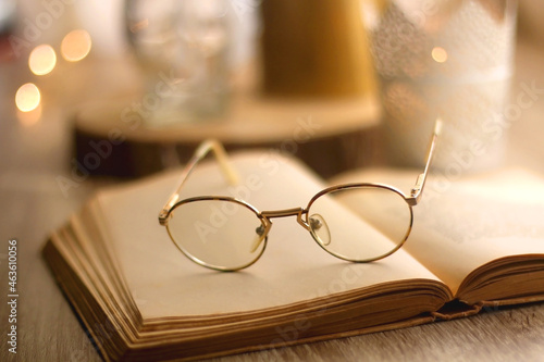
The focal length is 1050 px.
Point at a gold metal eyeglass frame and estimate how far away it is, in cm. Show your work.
Location: (285, 212)
Edge pixels: (161, 210), (422, 192)
Span in the image = √((422 - 161)² + (210 - 192)²) = 262 px
Physical span ≈ 13.7 cm
Depth = focal length · physical span / span in the image = 1050 · 13.7 / 262 = 54.9 cm
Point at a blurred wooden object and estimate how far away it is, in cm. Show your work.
Location: (239, 128)
Edge pixels: (76, 141), (376, 128)
Span in the image = √((376 - 76)² + (141 - 128)²) = 300 px
Physical span ≈ 22.3 cm
Depth = focal length · physical span / span in the image = 1050 · 22.3 / 300 = 78.0 cm
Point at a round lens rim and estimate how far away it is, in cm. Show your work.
Location: (351, 187)
Edge pixels: (306, 211), (412, 223)
Span in the image = √((412 - 306)² + (223 - 211)²) = 107 px
Physical span ≈ 5.3 cm
Depth = focal length · physical span / span in the image = 1050 · 5.3 / 107 = 52.0 cm
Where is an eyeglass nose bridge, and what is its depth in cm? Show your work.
Location: (286, 214)
Edge pixels: (261, 212), (309, 225)
Span in the image = √((309 - 261)² + (225 - 212)²) = 50 px
Physical span ≈ 2.5 cm
Depth = focal length · physical span / span in the image = 1050 · 2.5 / 50 = 52.5 cm
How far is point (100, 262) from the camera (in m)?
0.55
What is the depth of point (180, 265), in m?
0.53
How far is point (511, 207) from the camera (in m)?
0.56
